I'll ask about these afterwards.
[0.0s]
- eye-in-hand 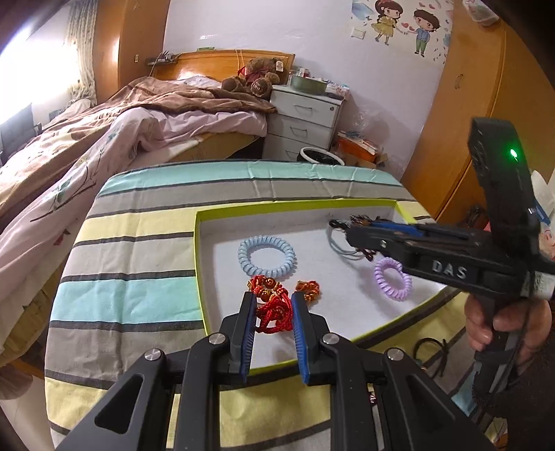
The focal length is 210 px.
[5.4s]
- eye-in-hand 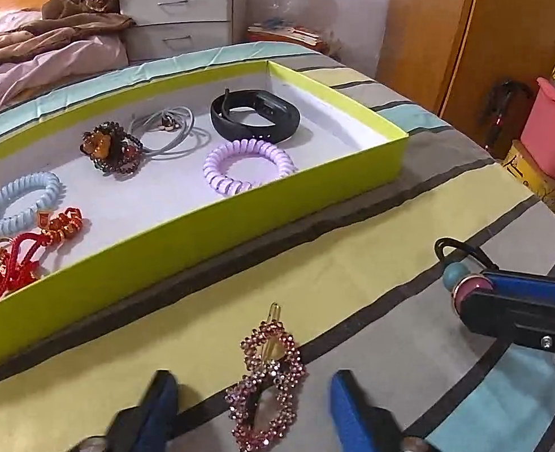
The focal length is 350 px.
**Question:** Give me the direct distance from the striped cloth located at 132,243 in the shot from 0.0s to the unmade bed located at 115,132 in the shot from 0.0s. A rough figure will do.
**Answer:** 45 cm

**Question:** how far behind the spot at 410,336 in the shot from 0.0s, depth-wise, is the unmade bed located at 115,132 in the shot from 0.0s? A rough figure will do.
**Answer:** 22 cm

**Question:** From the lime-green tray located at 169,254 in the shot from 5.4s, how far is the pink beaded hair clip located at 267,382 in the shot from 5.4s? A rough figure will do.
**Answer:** 6 cm

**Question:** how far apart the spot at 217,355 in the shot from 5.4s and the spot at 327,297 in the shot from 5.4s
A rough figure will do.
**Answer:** 5 cm

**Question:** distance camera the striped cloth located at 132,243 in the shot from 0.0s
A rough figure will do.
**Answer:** 19 cm

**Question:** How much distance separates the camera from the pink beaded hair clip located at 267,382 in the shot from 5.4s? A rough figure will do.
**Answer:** 12 cm

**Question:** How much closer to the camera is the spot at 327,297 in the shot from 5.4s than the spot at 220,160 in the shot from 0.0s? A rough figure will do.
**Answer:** 18 cm

